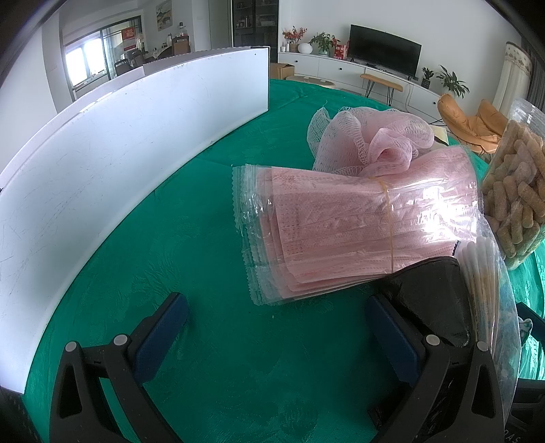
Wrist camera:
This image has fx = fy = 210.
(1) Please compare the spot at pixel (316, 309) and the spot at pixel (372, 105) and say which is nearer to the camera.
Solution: The spot at pixel (316, 309).
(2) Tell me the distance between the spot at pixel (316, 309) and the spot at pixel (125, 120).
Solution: 0.182 m.
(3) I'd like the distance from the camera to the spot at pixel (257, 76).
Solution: 0.196 m.
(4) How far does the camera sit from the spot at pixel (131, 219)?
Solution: 0.134 m.
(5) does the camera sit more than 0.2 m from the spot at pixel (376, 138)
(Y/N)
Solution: N.
